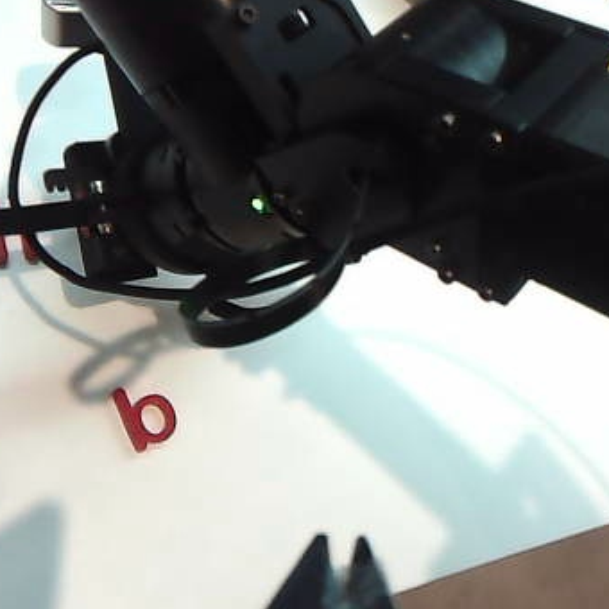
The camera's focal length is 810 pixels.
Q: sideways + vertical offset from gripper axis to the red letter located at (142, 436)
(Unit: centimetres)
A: Left 12.4 cm and down 19.0 cm
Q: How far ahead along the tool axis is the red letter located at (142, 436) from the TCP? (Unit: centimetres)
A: Around 22.9 cm
